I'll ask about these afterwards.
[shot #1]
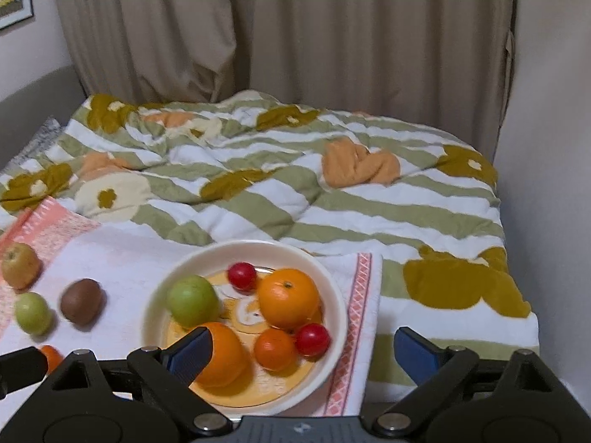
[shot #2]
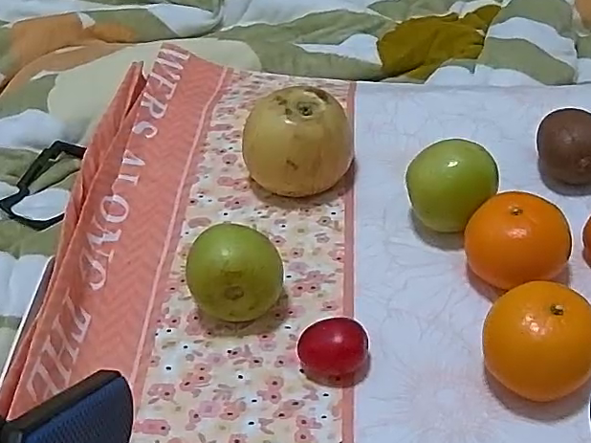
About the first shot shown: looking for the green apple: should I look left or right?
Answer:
left
